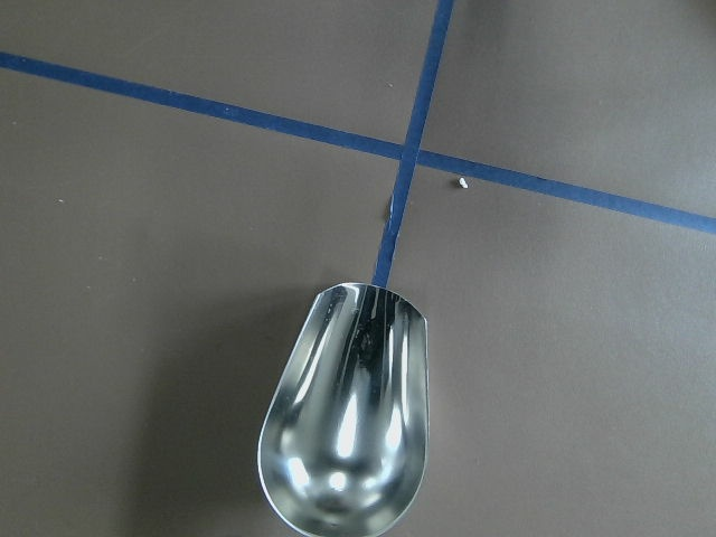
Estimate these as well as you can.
Need depth of pixel <536, 410> from the camera.
A: 34.1 cm B: 7.2 cm C: 15.6 cm
A
From where this photo was taken, how far away is pixel <495, 246>?
A: 34.3 cm B: 50.6 cm C: 15.7 cm D: 23.2 cm
A
Compute the depth of pixel <556, 141> in camera coordinates.
A: 19.9 cm B: 34.4 cm C: 59.6 cm
B
I want to know how far pixel <638, 176> is from the camera.
A: 34.5 cm B: 21.2 cm C: 91.7 cm D: 56.2 cm
A
